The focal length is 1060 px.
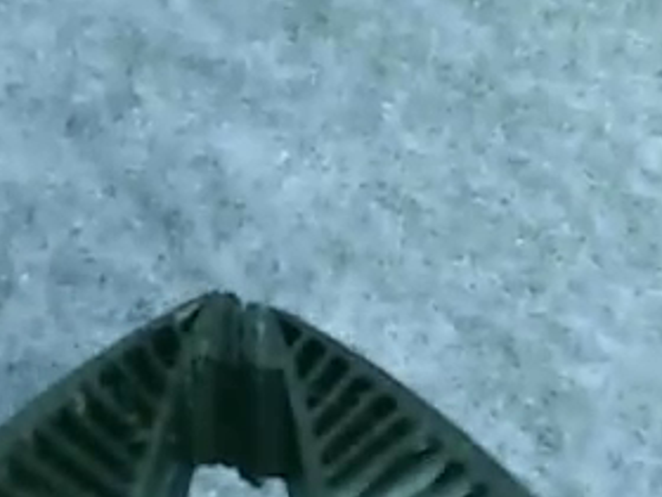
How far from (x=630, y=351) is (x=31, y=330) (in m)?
0.085

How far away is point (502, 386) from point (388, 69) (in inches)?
1.92

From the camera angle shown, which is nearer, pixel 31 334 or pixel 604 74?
pixel 31 334

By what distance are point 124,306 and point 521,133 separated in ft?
0.211

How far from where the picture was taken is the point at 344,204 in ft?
0.503

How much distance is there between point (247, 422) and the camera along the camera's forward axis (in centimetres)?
11.7

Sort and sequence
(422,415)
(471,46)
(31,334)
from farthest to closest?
(471,46), (31,334), (422,415)

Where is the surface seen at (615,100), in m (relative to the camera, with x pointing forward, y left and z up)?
(0.166, -0.044, 0.023)

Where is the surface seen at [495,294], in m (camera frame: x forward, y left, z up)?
(0.156, -0.024, -0.007)

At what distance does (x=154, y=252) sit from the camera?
0.146 metres

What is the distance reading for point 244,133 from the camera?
0.497 feet

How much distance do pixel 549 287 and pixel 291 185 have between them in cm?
4.1

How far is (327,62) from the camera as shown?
0.156m

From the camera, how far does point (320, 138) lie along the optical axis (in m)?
0.154

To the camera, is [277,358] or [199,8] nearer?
[277,358]

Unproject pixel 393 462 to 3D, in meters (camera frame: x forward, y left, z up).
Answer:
(0.099, -0.006, -0.019)

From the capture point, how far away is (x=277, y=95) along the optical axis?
153 millimetres

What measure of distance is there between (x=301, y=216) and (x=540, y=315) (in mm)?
38

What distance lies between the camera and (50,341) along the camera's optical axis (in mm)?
141

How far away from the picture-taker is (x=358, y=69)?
0.515 feet

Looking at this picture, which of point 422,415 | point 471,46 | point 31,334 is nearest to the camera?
point 422,415

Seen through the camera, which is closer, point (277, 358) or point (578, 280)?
point (277, 358)

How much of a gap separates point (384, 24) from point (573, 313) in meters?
0.051
